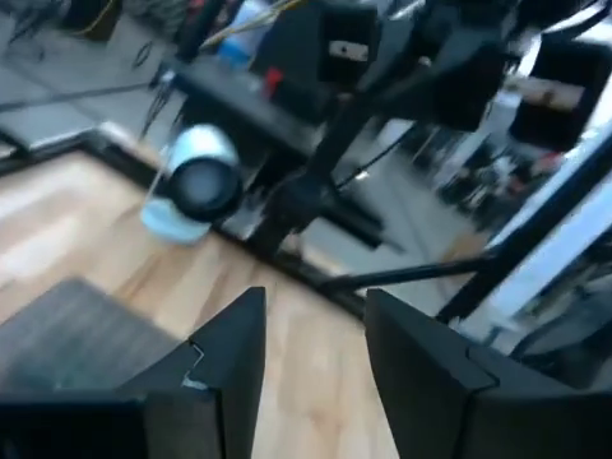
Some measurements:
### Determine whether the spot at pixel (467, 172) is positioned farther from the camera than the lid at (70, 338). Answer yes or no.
Yes.

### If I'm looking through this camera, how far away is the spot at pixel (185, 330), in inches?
18.7 inches.

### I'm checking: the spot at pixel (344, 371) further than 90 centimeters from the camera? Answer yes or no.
No.

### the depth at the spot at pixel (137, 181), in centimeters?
68.8 centimeters.

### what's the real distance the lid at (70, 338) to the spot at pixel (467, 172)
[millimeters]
4738 millimeters.

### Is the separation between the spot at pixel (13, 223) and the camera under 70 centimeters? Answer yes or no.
Yes.

